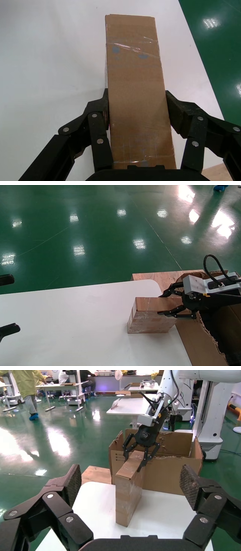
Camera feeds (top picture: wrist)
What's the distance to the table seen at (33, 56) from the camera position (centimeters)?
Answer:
roughly 38.2 cm
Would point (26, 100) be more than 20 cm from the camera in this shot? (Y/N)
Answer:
Y
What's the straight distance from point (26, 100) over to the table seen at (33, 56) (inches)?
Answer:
roughly 4.0 in
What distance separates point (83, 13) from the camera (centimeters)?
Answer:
roughly 42.9 cm
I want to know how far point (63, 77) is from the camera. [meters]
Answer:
roughly 0.375 m
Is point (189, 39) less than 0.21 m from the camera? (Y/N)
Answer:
N
